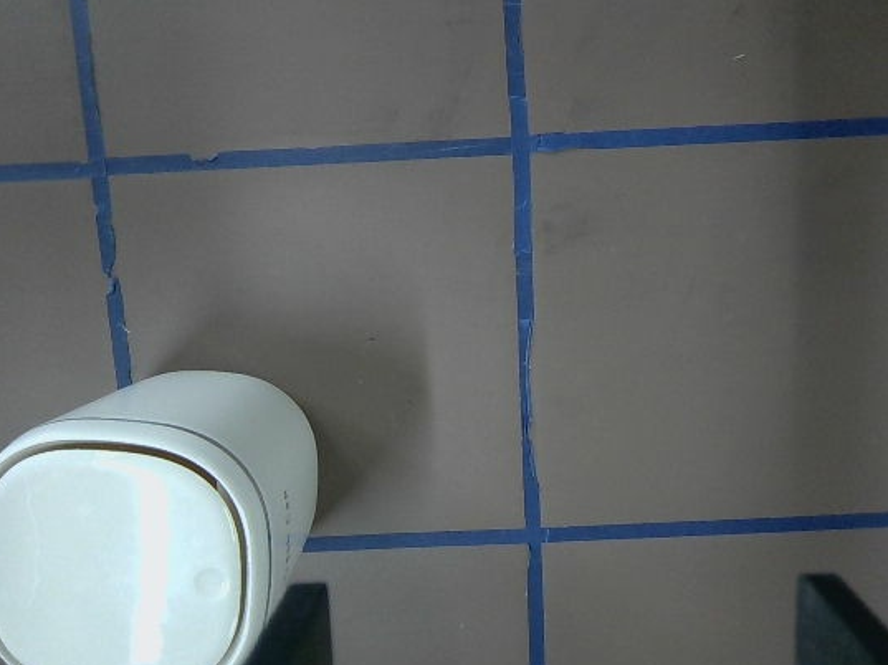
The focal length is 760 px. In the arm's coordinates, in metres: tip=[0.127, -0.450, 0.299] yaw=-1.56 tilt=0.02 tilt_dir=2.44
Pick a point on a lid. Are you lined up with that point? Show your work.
Lid: at (113, 548)
Going straight down, the gripper lands at: (530, 359)
Gap right in the image ≈ -0.186 m
Gap up in the image ≈ -0.057 m
Image right, in the arm's axes = (cos(yaw), sin(yaw)) = (cos(-1.56), sin(-1.56)) = (0.011, -1.000)
Image up, in the arm's axes = (-sin(yaw), cos(yaw)) = (1.000, 0.011)
Move = gap right · image right + gap up · image up = -0.186 · (0.011, -1.000) + (-0.057) · (1.000, 0.011) = (-0.059, 0.185) m
Goal = tip + move = (0.127, -0.450) + (-0.059, 0.185) = (0.068, -0.265) m
Length of the move = √((-0.059)² + 0.185²) = 0.194 m
Lined up (within 0.02 m)? 0.194 ≥ 0.02, so no
